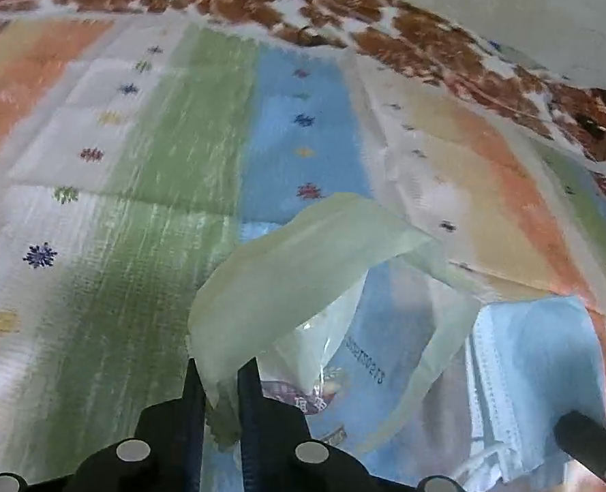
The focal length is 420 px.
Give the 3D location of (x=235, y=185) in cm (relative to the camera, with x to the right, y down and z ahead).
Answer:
(-5.5, -5.0, 34.0)

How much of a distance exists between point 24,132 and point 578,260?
64.3 centimetres

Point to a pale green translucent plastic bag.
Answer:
[303, 285]

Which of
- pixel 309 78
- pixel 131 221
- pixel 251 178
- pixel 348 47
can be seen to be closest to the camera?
pixel 131 221

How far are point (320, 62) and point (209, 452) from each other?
54.5 centimetres

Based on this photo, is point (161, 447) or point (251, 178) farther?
point (251, 178)

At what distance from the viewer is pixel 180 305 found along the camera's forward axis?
0.247 metres

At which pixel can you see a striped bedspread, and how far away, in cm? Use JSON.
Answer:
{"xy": [10, 231], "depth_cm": 24.1}

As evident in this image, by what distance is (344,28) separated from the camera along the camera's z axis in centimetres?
71.0

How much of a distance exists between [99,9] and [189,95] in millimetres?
341

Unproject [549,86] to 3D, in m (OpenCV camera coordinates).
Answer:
(0.628, -0.392, 0.853)

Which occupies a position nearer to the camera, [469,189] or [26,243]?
[26,243]

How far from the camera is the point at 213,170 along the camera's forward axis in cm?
34.4

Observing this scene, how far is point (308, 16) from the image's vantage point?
0.702m

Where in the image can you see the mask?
(528, 367)

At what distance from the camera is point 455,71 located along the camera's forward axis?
75.9 centimetres

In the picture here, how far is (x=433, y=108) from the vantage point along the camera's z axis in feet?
1.975

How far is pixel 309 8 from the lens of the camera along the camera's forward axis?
0.723 meters

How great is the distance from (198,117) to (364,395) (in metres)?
0.304

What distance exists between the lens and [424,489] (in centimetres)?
6.5
